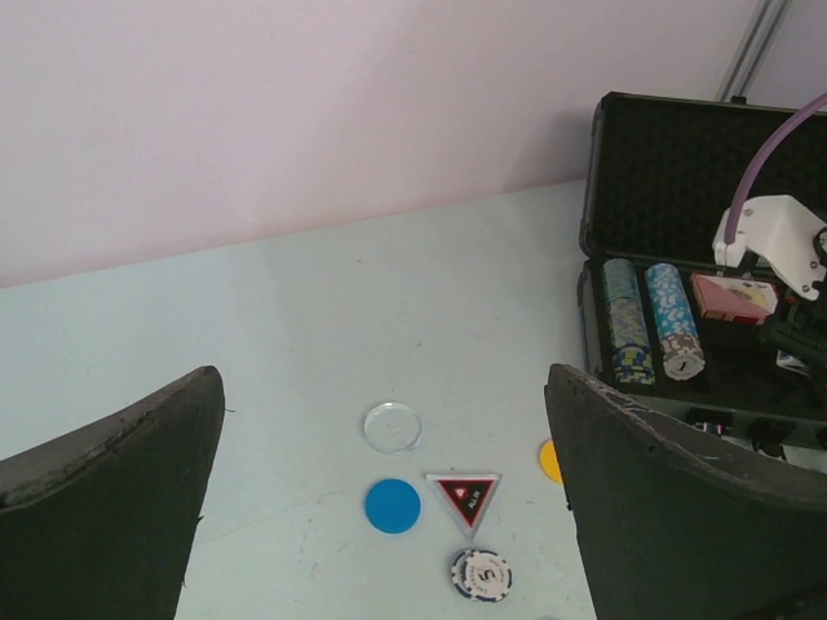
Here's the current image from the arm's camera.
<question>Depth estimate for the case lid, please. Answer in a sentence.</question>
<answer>The range from the camera to the case lid is 0.673 metres.</answer>
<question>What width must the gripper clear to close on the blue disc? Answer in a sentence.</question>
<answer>The blue disc has a width of 0.050 metres.</answer>
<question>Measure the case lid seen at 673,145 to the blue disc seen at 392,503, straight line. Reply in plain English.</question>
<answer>Straight-line distance, the case lid seen at 673,145 to the blue disc seen at 392,503: 0.539 metres.</answer>
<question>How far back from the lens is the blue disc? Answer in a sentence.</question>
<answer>In this image, the depth of the blue disc is roughly 0.502 metres.</answer>
